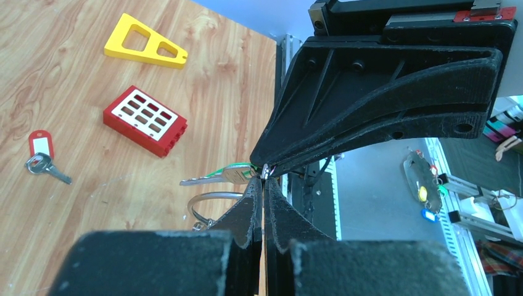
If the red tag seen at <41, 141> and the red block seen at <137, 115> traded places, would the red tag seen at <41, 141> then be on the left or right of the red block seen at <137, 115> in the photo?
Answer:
right
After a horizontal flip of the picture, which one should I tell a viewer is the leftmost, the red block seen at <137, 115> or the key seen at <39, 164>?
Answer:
the red block
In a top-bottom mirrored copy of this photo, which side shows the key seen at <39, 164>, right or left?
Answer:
left
